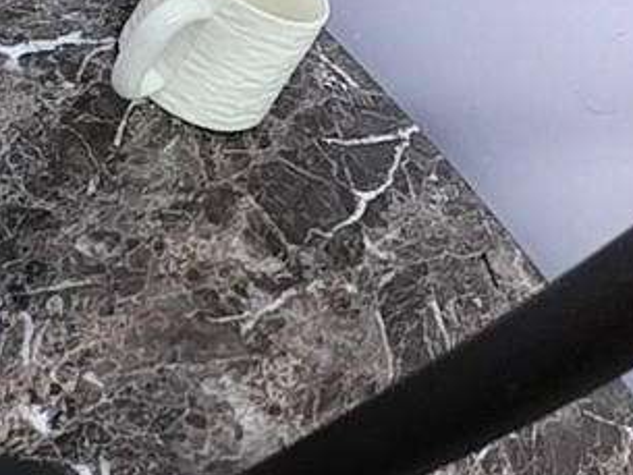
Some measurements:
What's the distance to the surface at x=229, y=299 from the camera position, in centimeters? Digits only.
34.3
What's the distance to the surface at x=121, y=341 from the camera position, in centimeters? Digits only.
29.3
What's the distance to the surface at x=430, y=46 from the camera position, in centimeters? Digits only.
60.6
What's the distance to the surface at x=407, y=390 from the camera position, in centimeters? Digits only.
8.0
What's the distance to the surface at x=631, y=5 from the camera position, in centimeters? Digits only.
50.3
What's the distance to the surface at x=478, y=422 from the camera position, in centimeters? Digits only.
7.3
